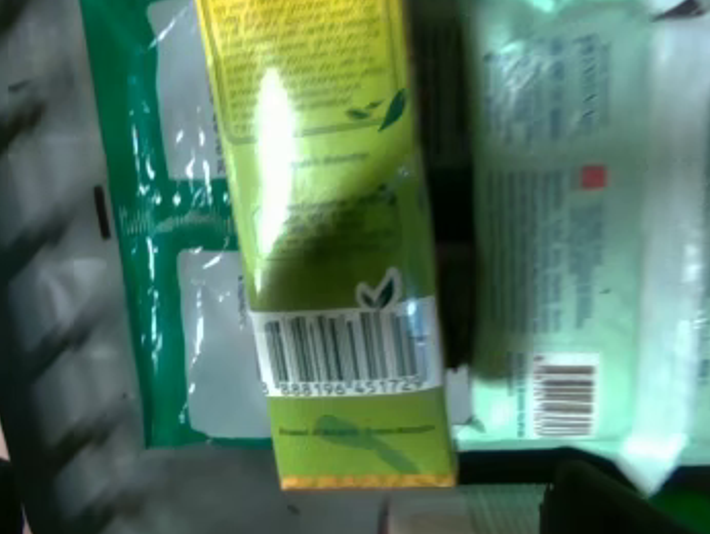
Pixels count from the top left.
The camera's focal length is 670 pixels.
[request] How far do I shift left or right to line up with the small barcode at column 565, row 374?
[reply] Right: 7.2 cm.
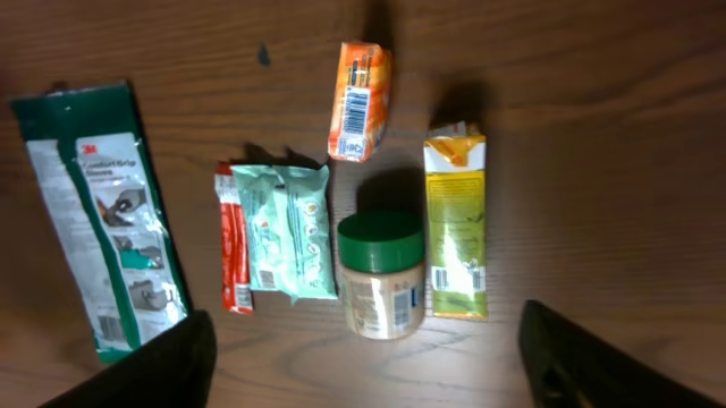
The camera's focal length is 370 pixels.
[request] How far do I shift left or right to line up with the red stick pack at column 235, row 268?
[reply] Left: 11.8 cm.
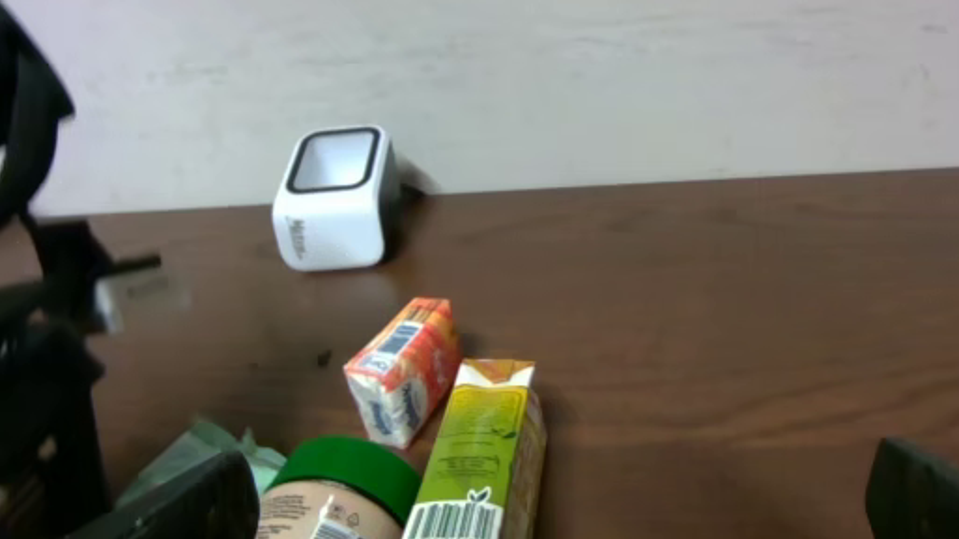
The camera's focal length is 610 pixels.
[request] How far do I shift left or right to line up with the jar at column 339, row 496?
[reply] Left: 7.9 cm.
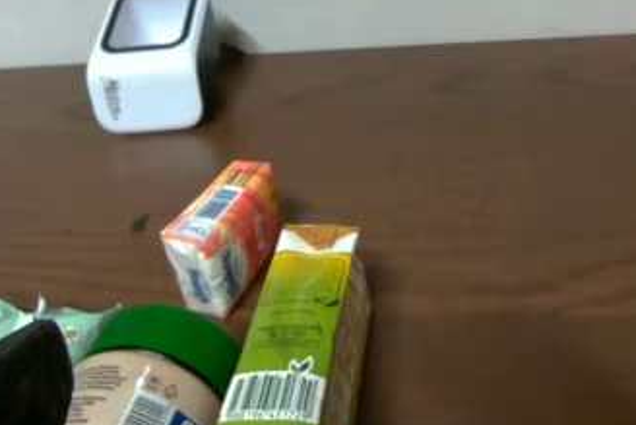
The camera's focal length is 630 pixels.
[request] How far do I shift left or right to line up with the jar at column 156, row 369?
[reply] Left: 7.9 cm.
